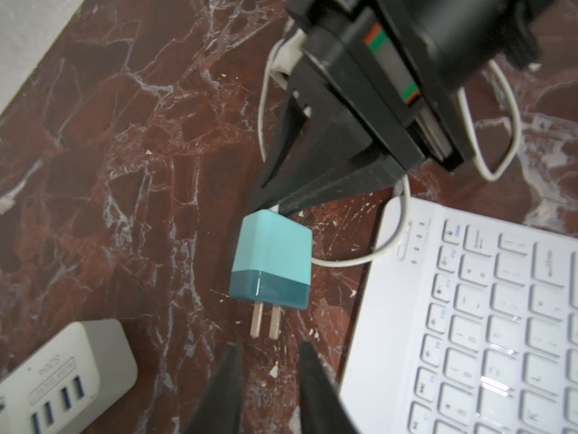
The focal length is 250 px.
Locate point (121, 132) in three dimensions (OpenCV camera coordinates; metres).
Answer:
(-0.172, -0.080, 0.237)

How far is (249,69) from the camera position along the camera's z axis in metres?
0.238

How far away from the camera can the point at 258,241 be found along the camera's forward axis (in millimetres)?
126

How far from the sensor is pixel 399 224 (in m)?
0.168

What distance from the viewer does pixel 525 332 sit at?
0.464 ft

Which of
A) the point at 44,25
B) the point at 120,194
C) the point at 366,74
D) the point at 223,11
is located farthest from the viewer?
the point at 44,25

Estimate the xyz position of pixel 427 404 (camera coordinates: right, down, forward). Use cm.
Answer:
(7.3, 9.3, 13.7)

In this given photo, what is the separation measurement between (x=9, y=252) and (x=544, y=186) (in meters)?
0.429

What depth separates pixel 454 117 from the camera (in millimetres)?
107

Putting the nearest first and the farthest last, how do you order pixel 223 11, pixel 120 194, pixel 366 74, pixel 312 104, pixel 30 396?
pixel 366 74
pixel 312 104
pixel 30 396
pixel 120 194
pixel 223 11

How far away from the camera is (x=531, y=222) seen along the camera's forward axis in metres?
0.162

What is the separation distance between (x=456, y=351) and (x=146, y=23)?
0.421 meters

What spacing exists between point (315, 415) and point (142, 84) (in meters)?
0.312

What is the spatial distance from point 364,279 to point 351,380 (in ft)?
0.180

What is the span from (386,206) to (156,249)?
0.582 feet

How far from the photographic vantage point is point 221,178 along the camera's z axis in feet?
0.667

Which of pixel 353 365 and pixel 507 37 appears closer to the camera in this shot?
pixel 507 37

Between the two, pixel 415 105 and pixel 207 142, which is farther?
pixel 207 142

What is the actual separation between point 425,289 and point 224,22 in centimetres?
30.6

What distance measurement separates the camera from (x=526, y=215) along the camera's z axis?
164mm

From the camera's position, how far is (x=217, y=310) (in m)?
0.170

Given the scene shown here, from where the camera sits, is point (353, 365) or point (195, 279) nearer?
point (353, 365)

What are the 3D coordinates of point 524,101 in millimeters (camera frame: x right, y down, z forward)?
(166, -77, 188)
